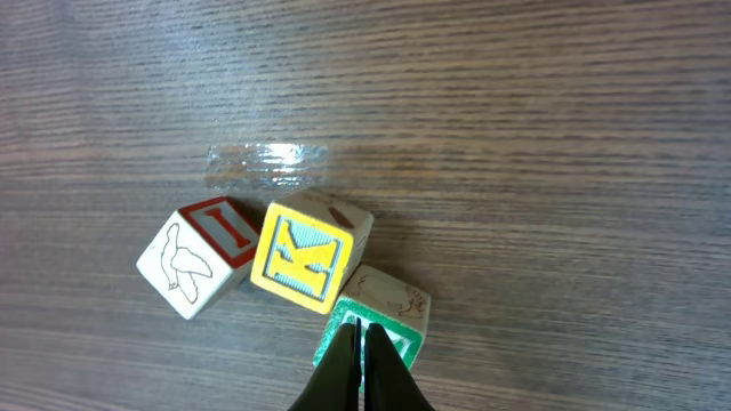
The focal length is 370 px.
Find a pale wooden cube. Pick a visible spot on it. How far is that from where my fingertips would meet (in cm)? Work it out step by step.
Where the fingertips would meet: at (361, 340), depth ~ 9.5 cm
Pale wooden cube: at (197, 260), depth ~ 12.8 cm
Ahead = object depth - fingertip depth = 12.8 - 9.5 = 3.3 cm
Right of the fingertips ~ -5.7 cm
Down from the fingertips ~ -1.5 cm
Distance = sqrt(ahead**2 + right**2 + down**2) = sqrt(3.3**2 + (-5.7)**2 + (-1.5)**2) = 6.8 cm
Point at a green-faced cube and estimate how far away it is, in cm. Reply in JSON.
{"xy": [379, 300], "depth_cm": 12.1}
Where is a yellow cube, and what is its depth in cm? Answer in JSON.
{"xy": [315, 230], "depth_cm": 11.5}
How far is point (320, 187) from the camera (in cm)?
14.4
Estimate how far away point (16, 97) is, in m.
0.17
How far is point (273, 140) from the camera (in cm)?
14.5
